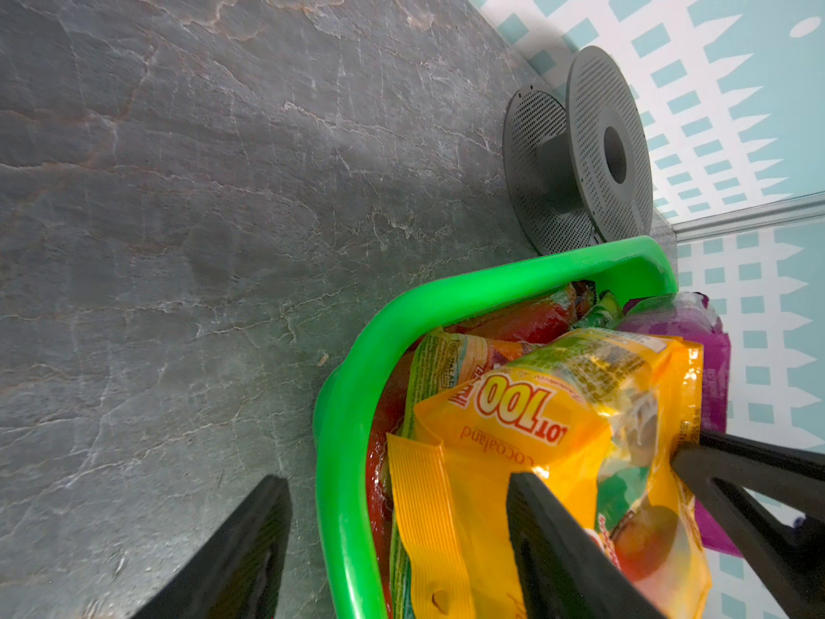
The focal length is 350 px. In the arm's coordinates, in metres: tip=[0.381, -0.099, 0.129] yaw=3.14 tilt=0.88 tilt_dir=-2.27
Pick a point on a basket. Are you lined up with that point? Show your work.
Basket: at (345, 540)
Where the gripper would land if lowered vertically: (348, 474)
Gap right in the image: about 0.000 m
Gap up in the image: about -0.019 m
Image right, in the arm's axes = (cos(yaw), sin(yaw)) = (cos(3.14), sin(3.14)) = (-1.000, 0.002)
Image up, in the arm's axes = (-sin(yaw), cos(yaw)) = (-0.002, -1.000)
Move = gap right * image right + gap up * image up = 0.000 * (-1.000, 0.002) + (-0.019) * (-0.002, -1.000) = (0.000, 0.019) m
New position = tip + move = (0.381, -0.099) + (0.000, 0.019) = (0.381, -0.080) m
Length of the move = sqrt(0.000^2 + 0.019^2) = 0.019 m
Lined up (within 0.02 m)? 0.019 < 0.02, so yes
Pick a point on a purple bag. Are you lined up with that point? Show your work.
Purple bag: at (679, 314)
Where the gripper would land if lowered vertically: (348, 474)
Gap right in the image: about 0.232 m
Gap up in the image: about 0.063 m
Image right, in the arm's axes = (cos(yaw), sin(yaw)) = (cos(3.14), sin(3.14)) = (-1.000, 0.002)
Image up, in the arm's axes = (-sin(yaw), cos(yaw)) = (-0.002, -1.000)
Move = gap right * image right + gap up * image up = 0.232 * (-1.000, 0.002) + 0.063 * (-0.002, -1.000) = (-0.232, -0.063) m
New position = tip + move = (0.381, -0.099) + (-0.232, -0.063) = (0.149, -0.162) m
Length of the move = sqrt((-0.232)^2 + (-0.063)^2) = 0.240 m
Lined up (within 0.02 m)? 0.240 >= 0.02, so no
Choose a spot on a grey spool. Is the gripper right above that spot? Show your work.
Grey spool: at (576, 158)
Where the gripper would land if lowered vertically: (348, 474)
Gap right in the image: about 0.228 m
Gap up in the image: about 0.193 m
Image right, in the arm's axes = (cos(yaw), sin(yaw)) = (cos(3.14), sin(3.14)) = (-1.000, 0.002)
Image up, in the arm's axes = (-sin(yaw), cos(yaw)) = (-0.002, -1.000)
Move = gap right * image right + gap up * image up = 0.228 * (-1.000, 0.002) + 0.193 * (-0.002, -1.000) = (-0.228, -0.193) m
New position = tip + move = (0.381, -0.099) + (-0.228, -0.193) = (0.153, -0.292) m
Length of the move = sqrt((-0.228)^2 + (-0.193)^2) = 0.299 m
Lined up (within 0.02 m)? 0.299 >= 0.02, so no
